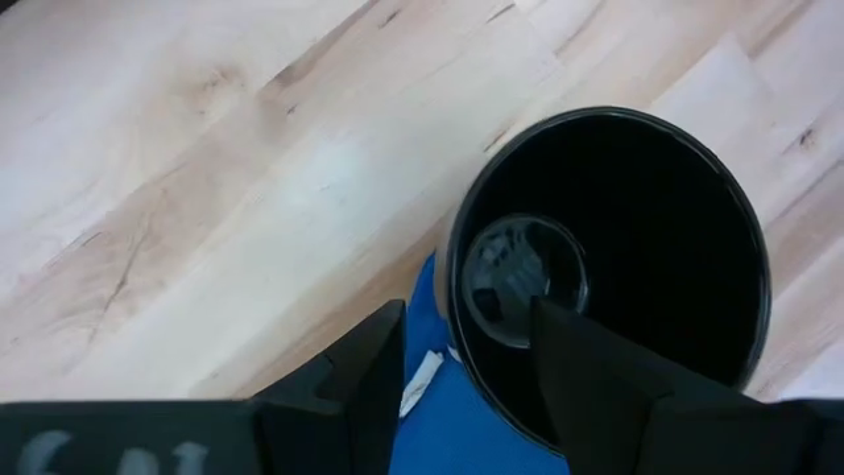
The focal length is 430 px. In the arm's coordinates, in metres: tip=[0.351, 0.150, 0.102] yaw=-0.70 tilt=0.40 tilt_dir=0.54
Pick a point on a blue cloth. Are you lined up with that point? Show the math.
Blue cloth: at (455, 440)
Spot straight below the gripper: (456, 310)
Gap right in the image ≈ 0.018 m
Gap up in the image ≈ -0.075 m
Image right, in the arm's axes = (cos(yaw), sin(yaw)) = (cos(-0.70), sin(-0.70)) = (0.765, -0.644)
Image up, in the arm's axes = (-sin(yaw), cos(yaw)) = (0.644, 0.765)
Move = gap right * image right + gap up * image up = 0.018 * (0.765, -0.644) + (-0.075) * (0.644, 0.765) = (-0.035, -0.069) m
Target = tip + move = (0.351, 0.150) + (-0.035, -0.069) = (0.316, 0.081) m
Distance to move = sqrt((-0.035)^2 + (-0.069)^2) = 0.077 m
Lined up (within 0.02 m)? 0.077 >= 0.02, so no
